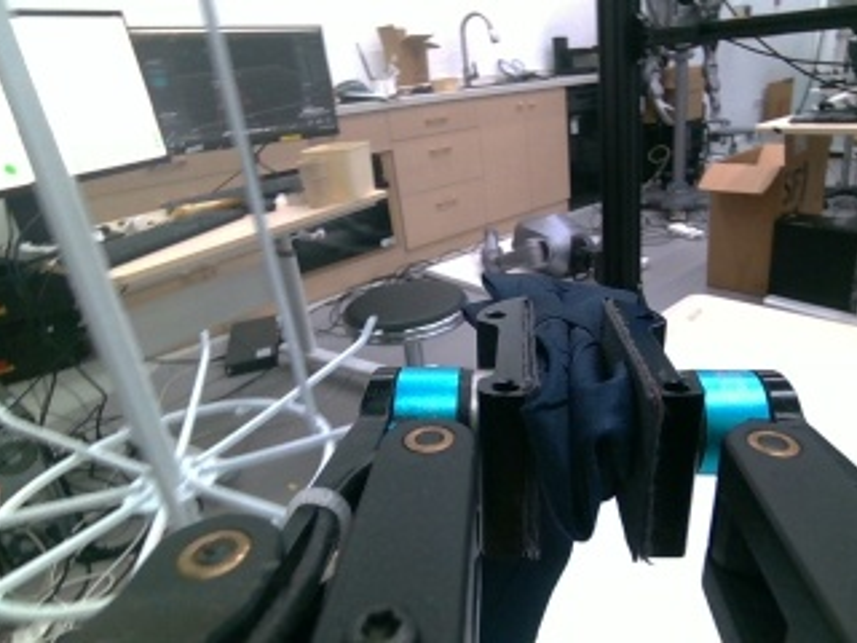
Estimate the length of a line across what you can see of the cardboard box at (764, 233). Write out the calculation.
Physical size ≈ 60.2 cm
Edges: (764, 146), (764, 293)
Size in the image = 293 - 146 = 147 px
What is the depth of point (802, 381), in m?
0.582
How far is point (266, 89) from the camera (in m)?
1.710
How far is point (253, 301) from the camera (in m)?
1.884
